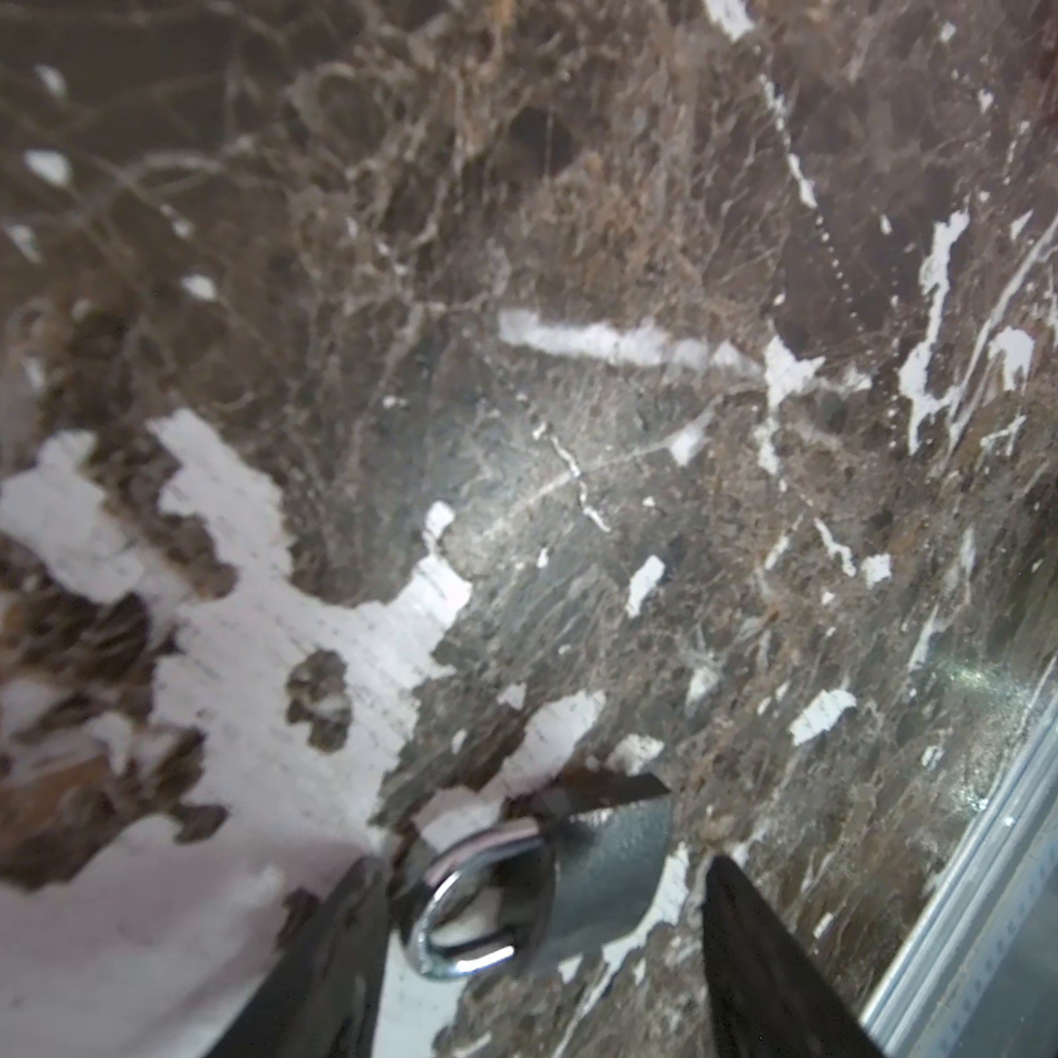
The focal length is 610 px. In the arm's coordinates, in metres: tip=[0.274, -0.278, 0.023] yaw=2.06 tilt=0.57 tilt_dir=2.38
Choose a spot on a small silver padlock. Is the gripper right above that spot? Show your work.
Small silver padlock: pixel (572, 863)
Where the gripper would land: (505, 856)
Gap right in the image ~ 0.010 m
Gap up in the image ~ -0.002 m
Image right, in the arm's axes = (cos(yaw), sin(yaw)) = (cos(2.06), sin(2.06)) = (-0.470, 0.883)
Image up, in the arm's axes = (-sin(yaw), cos(yaw)) = (-0.883, -0.470)
Move = gap right * image right + gap up * image up = 0.010 * (-0.470, 0.883) + (-0.002) * (-0.883, -0.470) = (-0.003, 0.010) m
New position = tip + move = (0.274, -0.278) + (-0.003, 0.010) = (0.271, -0.268) m
Distance to move = sqrt((-0.003)**2 + 0.010**2) = 0.010 m
Lined up (within 0.02 m)? 0.010 < 0.02, so yes
